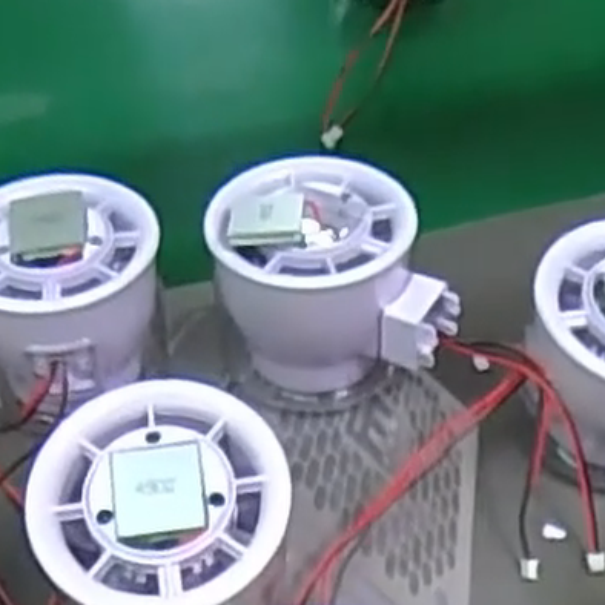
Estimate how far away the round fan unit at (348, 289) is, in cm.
32.9
